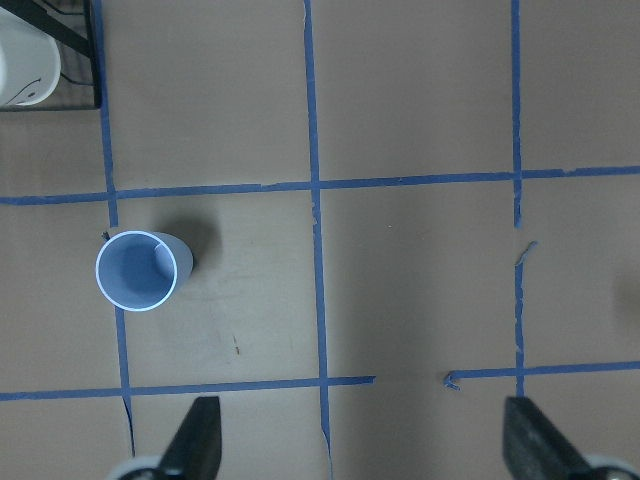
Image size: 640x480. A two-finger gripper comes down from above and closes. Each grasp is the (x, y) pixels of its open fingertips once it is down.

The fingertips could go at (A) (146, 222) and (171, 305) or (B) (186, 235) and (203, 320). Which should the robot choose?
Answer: A

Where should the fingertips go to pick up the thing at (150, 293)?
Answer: [[132, 225], [162, 308]]

